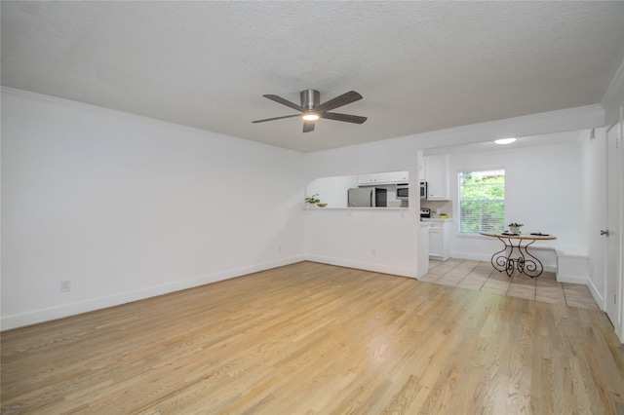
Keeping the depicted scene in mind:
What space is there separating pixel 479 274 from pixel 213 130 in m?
5.28

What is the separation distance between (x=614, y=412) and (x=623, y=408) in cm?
9

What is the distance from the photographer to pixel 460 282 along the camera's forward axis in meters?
4.42

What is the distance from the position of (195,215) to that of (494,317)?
13.8 feet

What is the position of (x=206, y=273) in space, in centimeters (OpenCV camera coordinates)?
(-170, 106, 438)

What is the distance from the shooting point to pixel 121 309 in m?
3.31

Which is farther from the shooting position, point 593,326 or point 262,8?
point 593,326

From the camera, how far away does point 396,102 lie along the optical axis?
10.4 ft

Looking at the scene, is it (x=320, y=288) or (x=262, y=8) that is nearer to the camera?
(x=262, y=8)

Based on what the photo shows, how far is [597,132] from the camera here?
148 inches

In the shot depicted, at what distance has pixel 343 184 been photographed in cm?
706

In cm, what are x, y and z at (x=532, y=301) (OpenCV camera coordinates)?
(289, 123, 356)

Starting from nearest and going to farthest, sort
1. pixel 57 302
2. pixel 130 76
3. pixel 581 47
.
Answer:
pixel 581 47, pixel 130 76, pixel 57 302

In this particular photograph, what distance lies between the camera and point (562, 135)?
15.4ft

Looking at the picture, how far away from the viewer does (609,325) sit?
9.14ft

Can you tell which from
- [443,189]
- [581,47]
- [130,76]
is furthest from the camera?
[443,189]

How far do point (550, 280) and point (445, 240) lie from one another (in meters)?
2.01

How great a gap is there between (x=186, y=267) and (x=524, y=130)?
205 inches

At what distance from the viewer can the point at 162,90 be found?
2.81m

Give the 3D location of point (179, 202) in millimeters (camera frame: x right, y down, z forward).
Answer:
(-1981, -80, 4086)

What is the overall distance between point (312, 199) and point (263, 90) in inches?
140

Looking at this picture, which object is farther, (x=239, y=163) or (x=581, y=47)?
(x=239, y=163)

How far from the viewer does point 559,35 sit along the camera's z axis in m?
1.89
